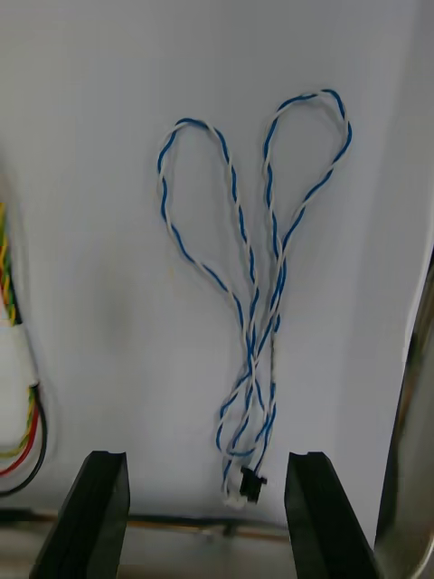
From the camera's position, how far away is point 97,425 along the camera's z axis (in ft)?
0.47

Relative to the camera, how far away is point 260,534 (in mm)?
152

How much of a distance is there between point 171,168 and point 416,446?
0.455 feet

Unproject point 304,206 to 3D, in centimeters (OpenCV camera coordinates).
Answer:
(3.3, -2.9, 12.5)

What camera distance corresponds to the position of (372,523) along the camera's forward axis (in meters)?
0.15

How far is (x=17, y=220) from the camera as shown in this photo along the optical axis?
12.4 cm

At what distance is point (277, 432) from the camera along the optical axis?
0.476 feet

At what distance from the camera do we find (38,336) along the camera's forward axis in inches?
5.29

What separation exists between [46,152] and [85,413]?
0.10 m

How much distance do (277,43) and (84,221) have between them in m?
0.09

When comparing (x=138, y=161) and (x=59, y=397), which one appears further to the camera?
(x=59, y=397)

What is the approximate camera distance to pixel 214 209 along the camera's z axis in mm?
125

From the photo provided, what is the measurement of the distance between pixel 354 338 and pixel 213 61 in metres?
0.11

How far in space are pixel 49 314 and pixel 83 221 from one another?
0.123 ft

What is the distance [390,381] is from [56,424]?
5.31 inches

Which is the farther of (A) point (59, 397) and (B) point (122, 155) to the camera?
(A) point (59, 397)

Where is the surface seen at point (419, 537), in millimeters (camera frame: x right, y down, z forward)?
(80, 95, 134)

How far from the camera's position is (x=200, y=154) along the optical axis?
4.73 inches

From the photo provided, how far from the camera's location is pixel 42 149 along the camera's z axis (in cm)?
11.9

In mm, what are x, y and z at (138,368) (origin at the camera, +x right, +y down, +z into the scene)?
(-27, 31, 138)
